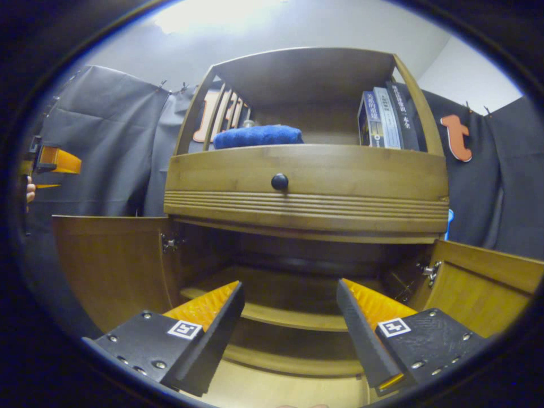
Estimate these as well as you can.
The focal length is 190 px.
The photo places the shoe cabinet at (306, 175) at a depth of 263mm.
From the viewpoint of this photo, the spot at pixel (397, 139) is 310mm away.
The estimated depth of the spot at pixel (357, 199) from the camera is 234mm.
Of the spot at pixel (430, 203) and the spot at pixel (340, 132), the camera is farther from the spot at pixel (340, 132).
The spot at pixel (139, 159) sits 609mm from the camera.
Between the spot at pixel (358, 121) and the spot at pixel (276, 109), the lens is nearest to the spot at pixel (358, 121).
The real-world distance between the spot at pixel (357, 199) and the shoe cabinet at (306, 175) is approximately 85mm.
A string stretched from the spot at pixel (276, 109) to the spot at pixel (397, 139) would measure 578mm.
